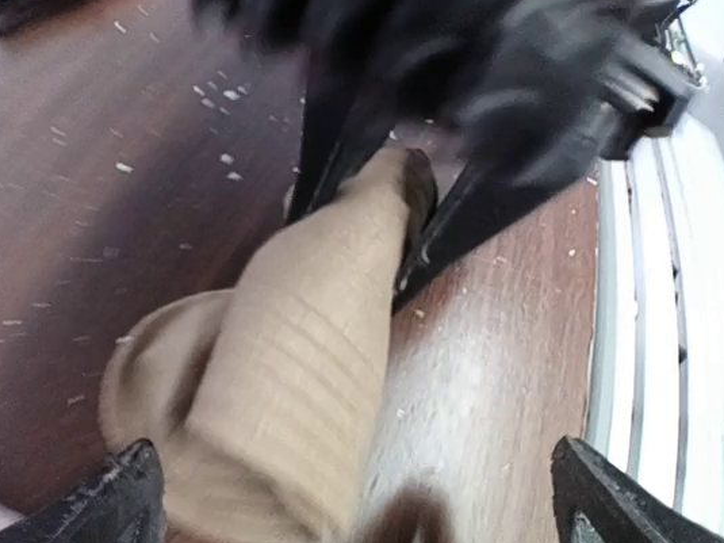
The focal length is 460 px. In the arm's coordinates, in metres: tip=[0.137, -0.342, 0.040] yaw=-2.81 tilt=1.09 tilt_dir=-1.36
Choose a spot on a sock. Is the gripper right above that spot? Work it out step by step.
Sock: at (287, 374)
Spot straight below the gripper: (357, 470)
Offset right in the image: about -0.018 m
Offset up in the image: about 0.017 m
Image right, in the arm's axes = (cos(yaw), sin(yaw)) = (cos(-2.81), sin(-2.81)) = (-0.946, -0.326)
Image up, in the arm's axes = (-sin(yaw), cos(yaw)) = (0.326, -0.946)
Move = offset right * image right + offset up * image up = -0.018 * (-0.946, -0.326) + 0.017 * (0.326, -0.946) = (0.023, -0.010) m
Target = tip + move = (0.137, -0.342) + (0.023, -0.010) = (0.160, -0.352) m
Length of the move = sqrt(0.023^2 + (-0.010)^2) = 0.025 m
Lined up (within 0.02 m)? 0.025 >= 0.02, so no
